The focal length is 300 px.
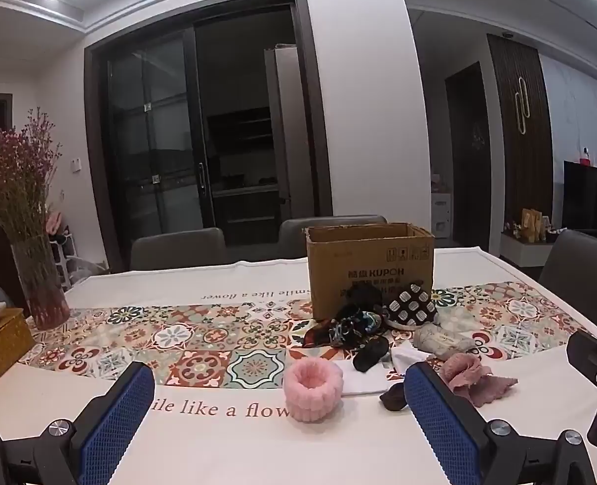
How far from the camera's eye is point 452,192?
3.606m

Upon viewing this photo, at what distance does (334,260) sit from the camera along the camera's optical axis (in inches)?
20.61

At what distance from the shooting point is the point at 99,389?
37.2 cm

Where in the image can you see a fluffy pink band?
(313,390)

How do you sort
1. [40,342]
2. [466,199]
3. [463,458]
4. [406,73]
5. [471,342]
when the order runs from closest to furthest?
[463,458] → [471,342] → [40,342] → [406,73] → [466,199]

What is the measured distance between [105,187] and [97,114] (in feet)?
1.819

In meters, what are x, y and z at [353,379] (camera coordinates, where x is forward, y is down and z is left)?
(0.384, 0.186, -0.079)

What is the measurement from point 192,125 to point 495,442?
1.977 metres

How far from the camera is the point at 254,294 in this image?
2.319 ft

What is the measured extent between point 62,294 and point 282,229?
71.5 centimetres

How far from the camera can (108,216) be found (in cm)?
184.4

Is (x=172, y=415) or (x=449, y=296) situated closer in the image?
(x=172, y=415)

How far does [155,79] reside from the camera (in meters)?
1.650

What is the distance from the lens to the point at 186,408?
1.129 ft

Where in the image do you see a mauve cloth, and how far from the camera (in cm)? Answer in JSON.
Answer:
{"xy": [472, 377], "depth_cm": 29.7}

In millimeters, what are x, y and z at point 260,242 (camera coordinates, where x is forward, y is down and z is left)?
(3822, -2, 473)

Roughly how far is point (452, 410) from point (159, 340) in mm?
571

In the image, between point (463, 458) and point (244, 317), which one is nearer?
point (463, 458)

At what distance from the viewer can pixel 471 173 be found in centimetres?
304.3

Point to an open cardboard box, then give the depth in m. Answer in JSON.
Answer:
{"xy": [368, 265], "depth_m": 0.524}
